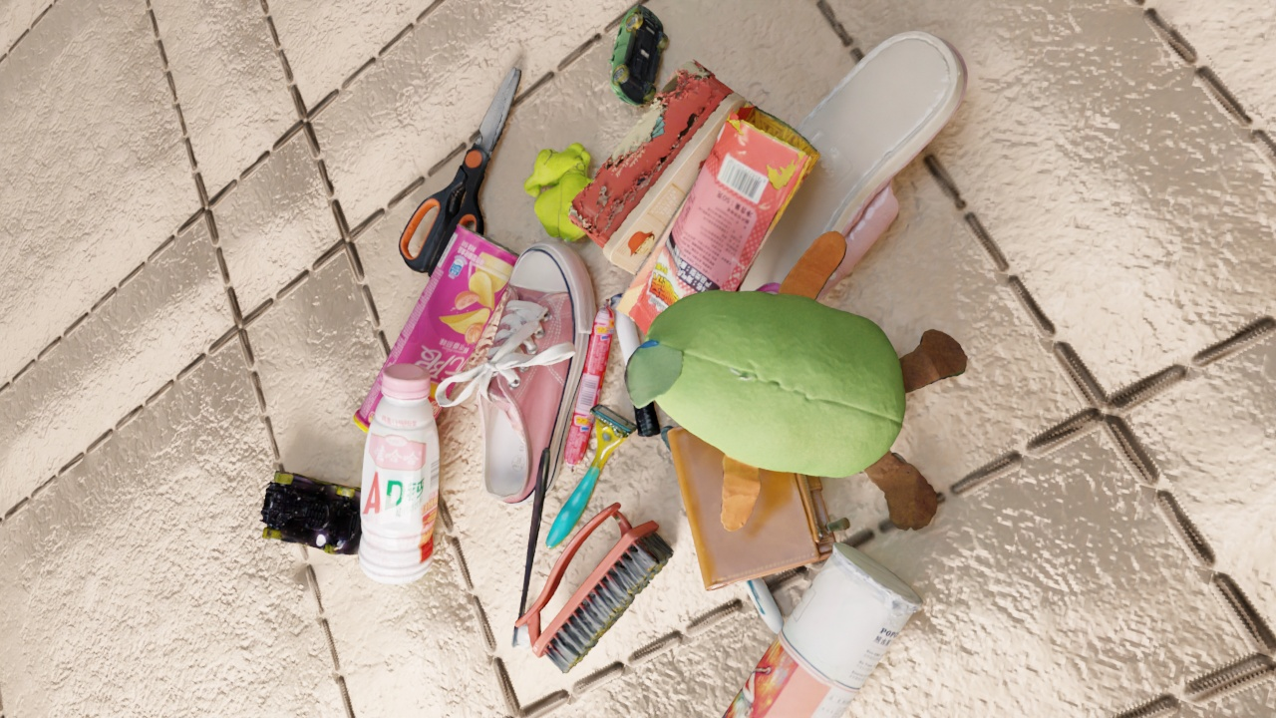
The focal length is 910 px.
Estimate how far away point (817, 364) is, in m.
0.61
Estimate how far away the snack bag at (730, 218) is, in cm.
70.7
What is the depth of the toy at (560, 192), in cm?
84.8
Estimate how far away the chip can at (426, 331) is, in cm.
86.2
